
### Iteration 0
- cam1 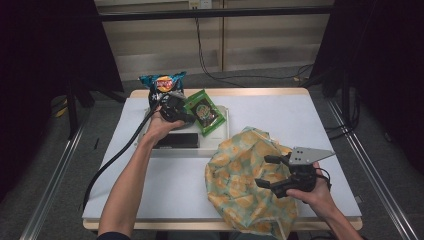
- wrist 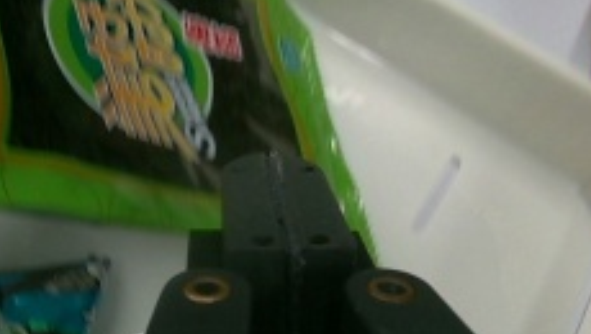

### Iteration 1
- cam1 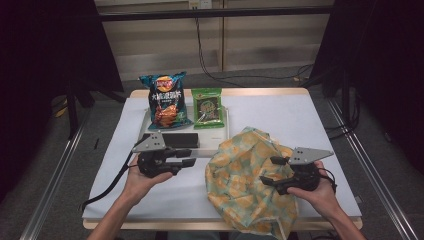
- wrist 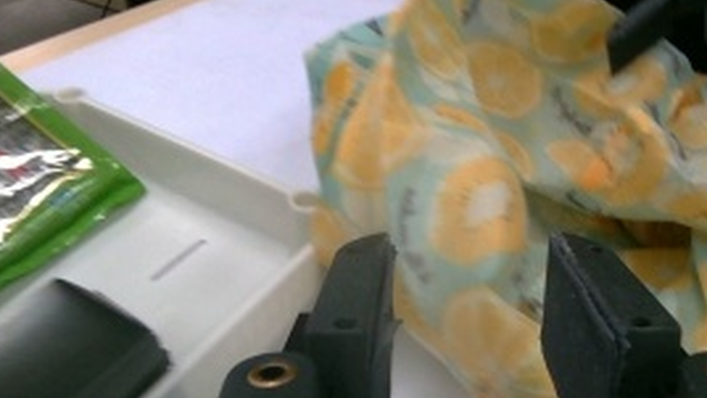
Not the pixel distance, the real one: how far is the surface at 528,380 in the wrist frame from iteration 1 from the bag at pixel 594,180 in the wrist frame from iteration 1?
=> ~0.127 m
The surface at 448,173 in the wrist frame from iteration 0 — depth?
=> Around 0.203 m.
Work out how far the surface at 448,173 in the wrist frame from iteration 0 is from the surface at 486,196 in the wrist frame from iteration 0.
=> 0.015 m
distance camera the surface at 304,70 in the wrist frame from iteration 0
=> Somewhere near 0.184 m.
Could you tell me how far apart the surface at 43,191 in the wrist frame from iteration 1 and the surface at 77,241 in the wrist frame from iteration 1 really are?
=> About 0.028 m, straight-line.
